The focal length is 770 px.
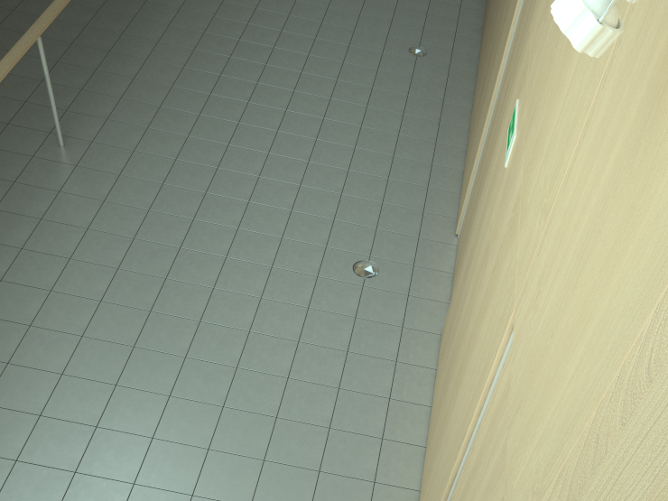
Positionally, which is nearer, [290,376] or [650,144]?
[650,144]

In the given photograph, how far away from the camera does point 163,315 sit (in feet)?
16.7

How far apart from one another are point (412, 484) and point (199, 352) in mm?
1588

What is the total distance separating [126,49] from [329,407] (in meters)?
4.25

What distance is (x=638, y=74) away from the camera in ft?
5.23

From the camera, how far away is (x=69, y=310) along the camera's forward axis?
5036 millimetres

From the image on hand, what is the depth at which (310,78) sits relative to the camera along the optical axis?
7496mm

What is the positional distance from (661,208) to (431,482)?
2758 millimetres

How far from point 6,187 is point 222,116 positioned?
1.83 meters

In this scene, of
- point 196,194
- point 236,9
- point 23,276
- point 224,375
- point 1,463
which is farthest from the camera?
point 236,9

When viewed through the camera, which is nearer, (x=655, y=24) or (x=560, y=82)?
(x=655, y=24)

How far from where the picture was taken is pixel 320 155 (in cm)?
662

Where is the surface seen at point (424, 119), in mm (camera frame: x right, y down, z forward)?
(801, -1092, 7210)

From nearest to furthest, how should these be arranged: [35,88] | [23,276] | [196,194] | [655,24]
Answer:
[655,24]
[23,276]
[196,194]
[35,88]

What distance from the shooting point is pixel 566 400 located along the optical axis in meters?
1.48

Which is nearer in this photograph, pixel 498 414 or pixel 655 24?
pixel 655 24

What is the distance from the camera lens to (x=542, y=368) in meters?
1.78

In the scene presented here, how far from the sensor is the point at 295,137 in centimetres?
677

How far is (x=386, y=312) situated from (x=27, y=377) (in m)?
2.30

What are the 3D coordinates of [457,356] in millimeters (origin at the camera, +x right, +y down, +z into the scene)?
(615, 513, 3827)

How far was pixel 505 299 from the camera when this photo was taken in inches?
104

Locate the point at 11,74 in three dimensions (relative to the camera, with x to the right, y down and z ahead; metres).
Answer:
(-2.59, -1.34, 7.00)

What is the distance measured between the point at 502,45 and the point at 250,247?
2.12 metres
